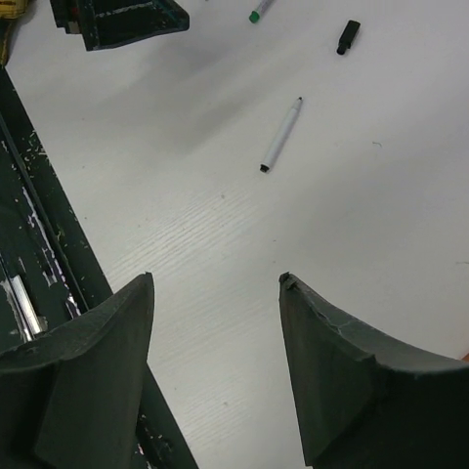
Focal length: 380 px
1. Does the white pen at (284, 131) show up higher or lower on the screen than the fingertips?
Higher.
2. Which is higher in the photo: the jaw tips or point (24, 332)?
The jaw tips.
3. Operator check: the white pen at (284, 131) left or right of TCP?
Right.
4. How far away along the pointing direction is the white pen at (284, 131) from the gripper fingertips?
~245 mm.
